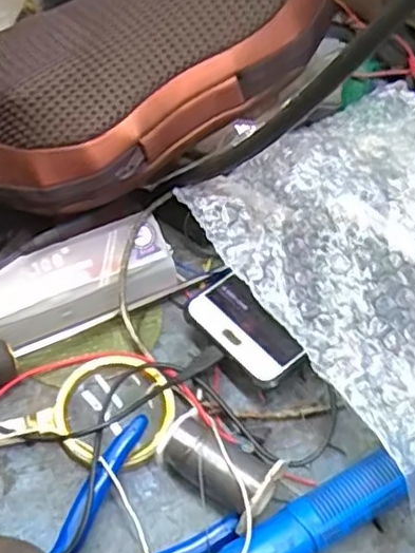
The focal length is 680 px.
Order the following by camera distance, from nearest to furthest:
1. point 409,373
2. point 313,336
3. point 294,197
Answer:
point 409,373, point 313,336, point 294,197

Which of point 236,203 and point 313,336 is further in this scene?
point 236,203

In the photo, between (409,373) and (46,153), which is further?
(46,153)

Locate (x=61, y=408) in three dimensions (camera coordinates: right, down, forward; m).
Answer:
(-0.085, 0.078, 0.391)

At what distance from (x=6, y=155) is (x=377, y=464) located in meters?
0.28

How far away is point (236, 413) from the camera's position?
1.309 feet

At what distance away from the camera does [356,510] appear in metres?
0.35

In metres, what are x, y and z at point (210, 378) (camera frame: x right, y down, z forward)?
(0.002, 0.063, 0.414)

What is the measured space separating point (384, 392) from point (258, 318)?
0.10 metres

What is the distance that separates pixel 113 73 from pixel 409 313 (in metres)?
0.22

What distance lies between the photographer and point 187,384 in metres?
0.40

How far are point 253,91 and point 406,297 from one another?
0.17 meters

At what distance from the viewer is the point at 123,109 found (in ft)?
1.33

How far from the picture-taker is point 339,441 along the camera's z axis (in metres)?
0.39

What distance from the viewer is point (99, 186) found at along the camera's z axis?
0.41 meters

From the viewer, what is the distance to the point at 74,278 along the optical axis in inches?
16.72

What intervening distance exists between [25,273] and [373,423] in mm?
226

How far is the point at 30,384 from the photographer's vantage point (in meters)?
0.41

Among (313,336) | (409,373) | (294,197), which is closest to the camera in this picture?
(409,373)

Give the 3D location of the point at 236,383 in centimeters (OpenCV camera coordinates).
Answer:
(1.7, 6.6, 41.5)

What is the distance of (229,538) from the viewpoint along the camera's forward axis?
349 millimetres

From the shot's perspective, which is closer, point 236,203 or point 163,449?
point 163,449

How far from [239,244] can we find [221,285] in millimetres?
29
